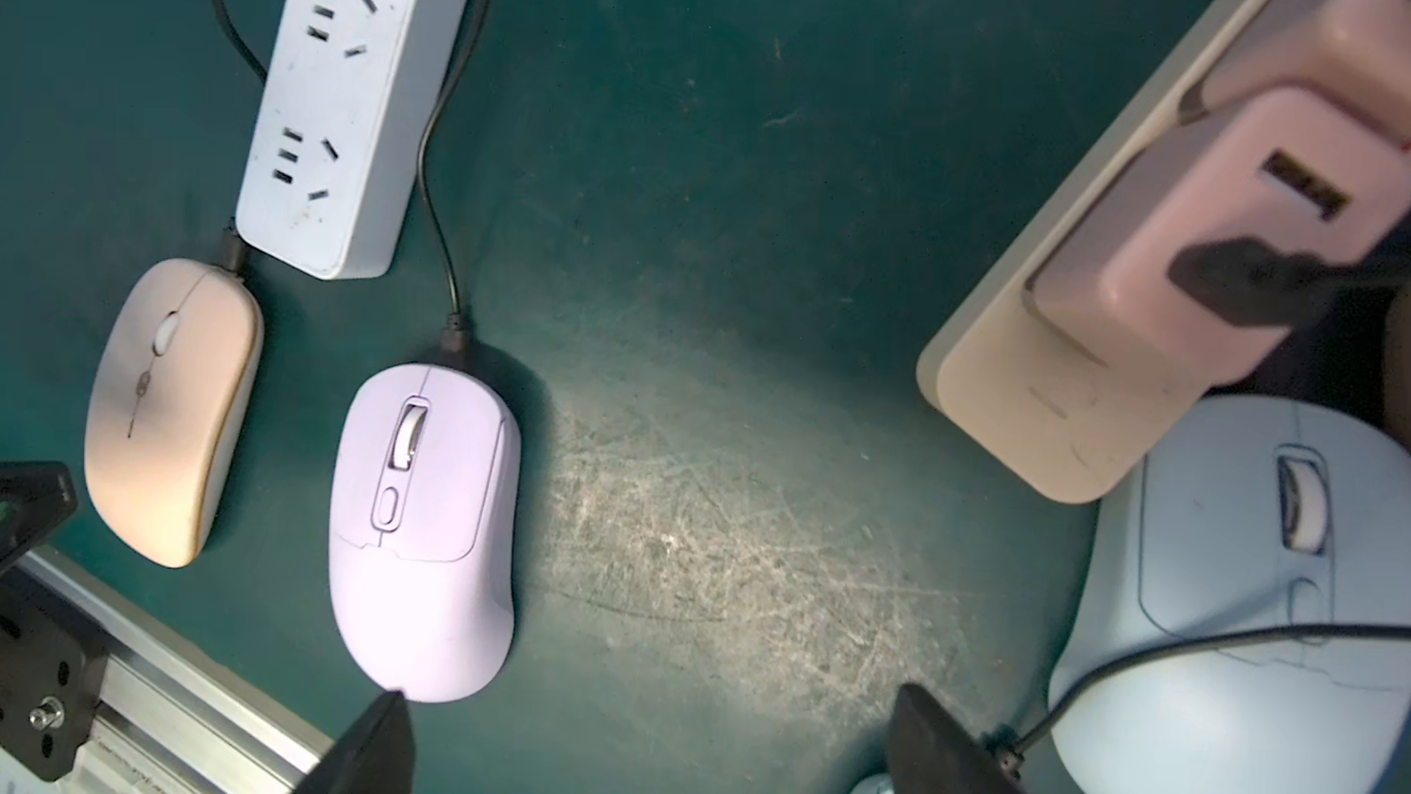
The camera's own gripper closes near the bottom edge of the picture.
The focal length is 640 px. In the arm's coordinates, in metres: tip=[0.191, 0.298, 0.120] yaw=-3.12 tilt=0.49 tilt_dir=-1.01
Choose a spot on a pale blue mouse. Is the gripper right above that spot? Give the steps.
Pale blue mouse: pixel (1231, 617)
Spot straight below the gripper: (747, 532)
Error right in the image ≈ 0.109 m
Error up in the image ≈ -0.001 m
Image right, in the arm's axes = (cos(yaw), sin(yaw)) = (cos(-3.12), sin(-3.12)) = (-1.000, -0.022)
Image up, in the arm's axes = (-sin(yaw), cos(yaw)) = (0.022, -1.000)
Move = error right × image right + error up × image up = 0.109 × (-1.000, -0.022) + (-0.001) × (0.022, -1.000) = (-0.109, -0.001) m
Target = tip + move = (0.191, 0.298) + (-0.109, -0.001) = (0.082, 0.297) m
Distance to move = √((-0.109)² + (-0.001)²) = 0.109 m
Lined up (within 0.02 m)? 0.109 ≥ 0.02, so no
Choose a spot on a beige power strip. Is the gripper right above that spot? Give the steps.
Beige power strip: pixel (1008, 398)
Spot straight below the gripper: (747, 532)
Error right in the image ≈ 0.065 m
Error up in the image ≈ 0.043 m
Image right, in the arm's axes = (cos(yaw), sin(yaw)) = (cos(-3.12), sin(-3.12)) = (-1.000, -0.022)
Image up, in the arm's axes = (-sin(yaw), cos(yaw)) = (0.022, -1.000)
Move = error right × image right + error up × image up = 0.065 × (-1.000, -0.022) + 0.043 × (0.022, -1.000) = (-0.064, -0.044) m
Target = tip + move = (0.191, 0.298) + (-0.064, -0.044) = (0.127, 0.254) m
Distance to move = √((-0.064)² + (-0.044)²) = 0.078 m
Lined up (within 0.02 m)? 0.078 ≥ 0.02, so no
